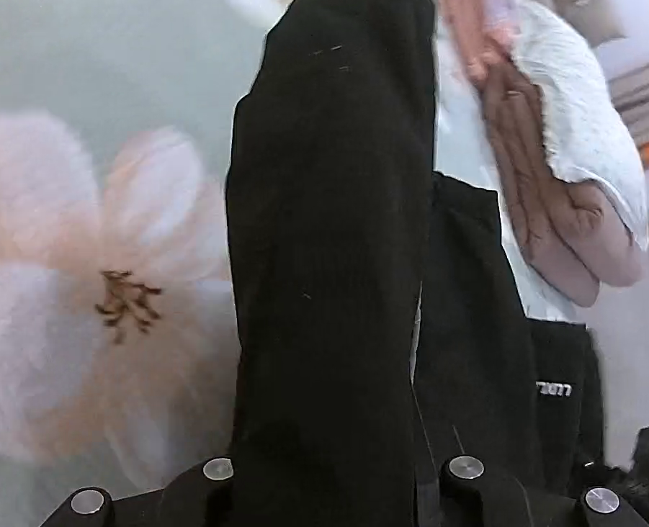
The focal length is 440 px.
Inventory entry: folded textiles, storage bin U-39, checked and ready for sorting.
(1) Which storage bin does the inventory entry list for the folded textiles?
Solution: The folded textiles are listed in storage bin U-39.
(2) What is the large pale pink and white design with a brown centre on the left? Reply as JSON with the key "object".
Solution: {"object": "flower print"}
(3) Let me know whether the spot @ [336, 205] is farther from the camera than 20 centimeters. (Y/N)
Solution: N.
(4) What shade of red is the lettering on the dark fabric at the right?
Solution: It's white, not red.
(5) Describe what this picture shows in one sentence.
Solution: Dark fabric lies over a pale floral-printed cloth, with a soft white and dusty-brown pile at the upper right and parts of a black gripper along the bottom edge.
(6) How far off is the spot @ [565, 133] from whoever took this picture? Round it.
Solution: 81 centimeters.
